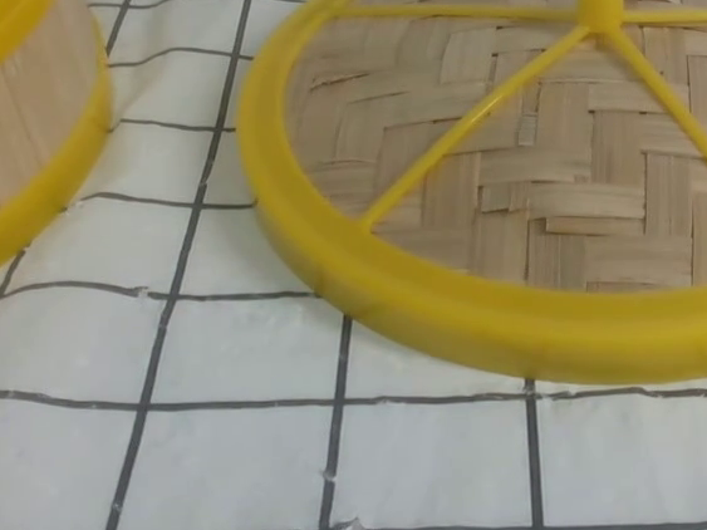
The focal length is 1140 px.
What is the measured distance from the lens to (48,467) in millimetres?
285

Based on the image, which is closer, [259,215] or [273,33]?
[259,215]

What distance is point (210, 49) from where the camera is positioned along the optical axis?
418 millimetres

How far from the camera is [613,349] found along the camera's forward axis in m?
0.275

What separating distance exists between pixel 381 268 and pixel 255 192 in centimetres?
5.4

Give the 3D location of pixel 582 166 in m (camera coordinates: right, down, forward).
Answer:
(0.061, -0.027, 0.303)

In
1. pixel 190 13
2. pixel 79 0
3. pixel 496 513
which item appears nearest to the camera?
pixel 496 513

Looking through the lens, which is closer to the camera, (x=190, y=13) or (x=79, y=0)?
(x=79, y=0)

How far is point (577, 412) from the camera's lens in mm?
279

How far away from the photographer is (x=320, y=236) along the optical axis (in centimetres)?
31.2

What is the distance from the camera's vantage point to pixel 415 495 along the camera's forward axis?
0.876ft

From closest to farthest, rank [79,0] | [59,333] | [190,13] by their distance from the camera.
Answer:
1. [59,333]
2. [79,0]
3. [190,13]

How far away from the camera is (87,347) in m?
0.315

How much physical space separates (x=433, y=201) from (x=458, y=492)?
83mm

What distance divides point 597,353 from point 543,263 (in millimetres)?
28

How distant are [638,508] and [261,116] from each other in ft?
0.563

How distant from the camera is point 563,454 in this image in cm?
27.0

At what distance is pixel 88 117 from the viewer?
1.223 feet

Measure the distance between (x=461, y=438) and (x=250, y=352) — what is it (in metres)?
0.064

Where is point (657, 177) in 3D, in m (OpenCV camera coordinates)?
(0.081, -0.024, 0.298)

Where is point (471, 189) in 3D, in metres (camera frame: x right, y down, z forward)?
(0.032, -0.021, 0.308)

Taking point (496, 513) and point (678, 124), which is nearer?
point (496, 513)

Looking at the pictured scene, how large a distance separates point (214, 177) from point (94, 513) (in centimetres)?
12.8
